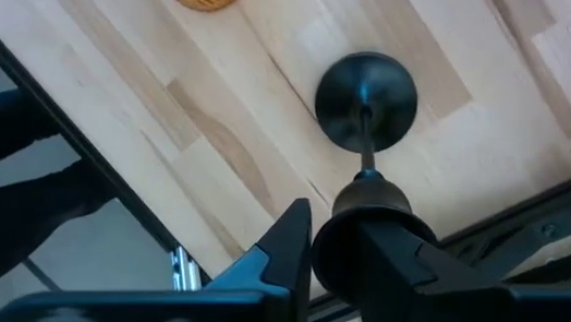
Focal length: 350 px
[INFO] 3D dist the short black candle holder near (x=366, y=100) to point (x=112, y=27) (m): 0.200
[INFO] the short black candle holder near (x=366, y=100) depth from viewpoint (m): 0.231
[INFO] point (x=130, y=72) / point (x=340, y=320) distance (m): 0.268
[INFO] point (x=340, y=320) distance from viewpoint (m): 0.301
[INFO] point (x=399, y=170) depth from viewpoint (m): 0.254
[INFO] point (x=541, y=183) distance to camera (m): 0.231
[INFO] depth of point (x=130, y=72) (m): 0.285
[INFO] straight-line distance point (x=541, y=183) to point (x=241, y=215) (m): 0.226
